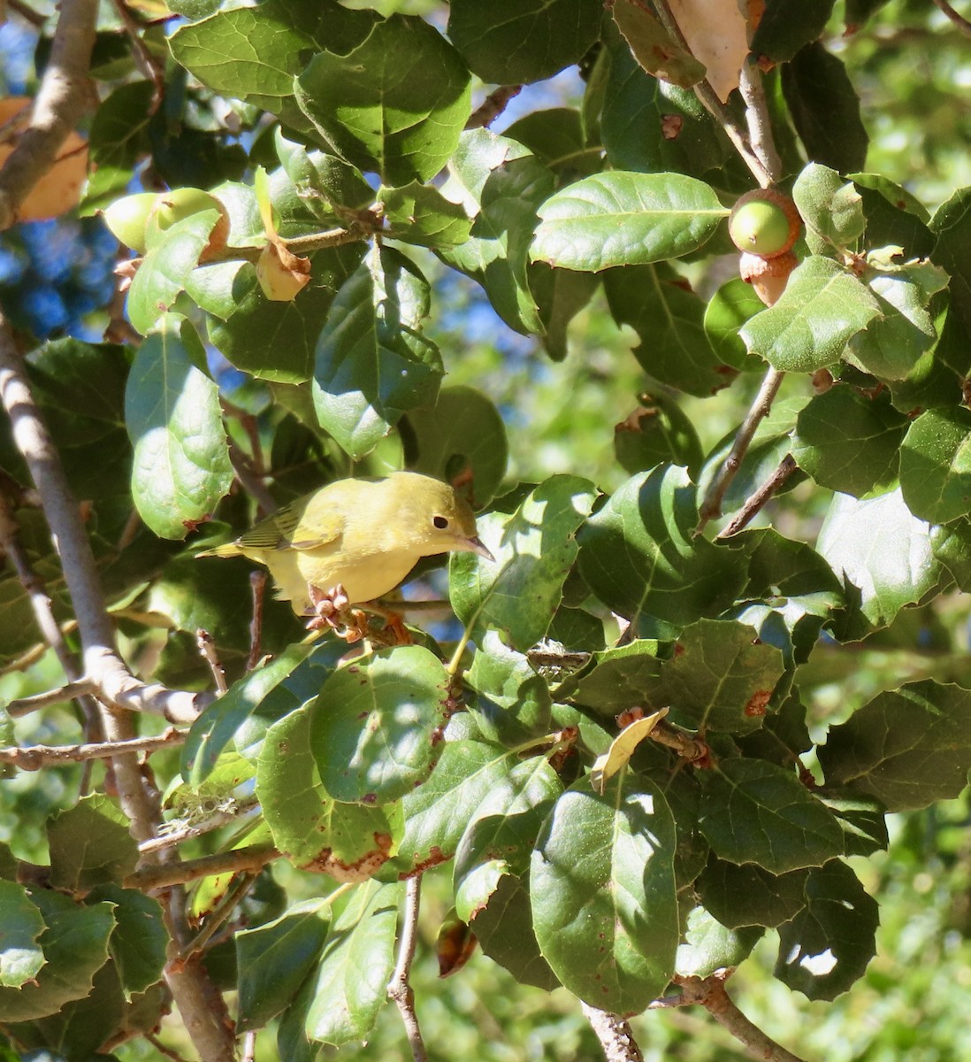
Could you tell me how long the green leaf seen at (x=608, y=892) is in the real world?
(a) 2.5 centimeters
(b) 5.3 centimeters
b
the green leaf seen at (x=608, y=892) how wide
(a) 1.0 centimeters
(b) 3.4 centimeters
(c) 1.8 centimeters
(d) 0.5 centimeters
b
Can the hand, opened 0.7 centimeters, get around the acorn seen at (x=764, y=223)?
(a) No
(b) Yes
a
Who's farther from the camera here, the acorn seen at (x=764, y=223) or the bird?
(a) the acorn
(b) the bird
b
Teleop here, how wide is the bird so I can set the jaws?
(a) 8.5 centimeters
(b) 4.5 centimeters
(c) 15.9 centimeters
b
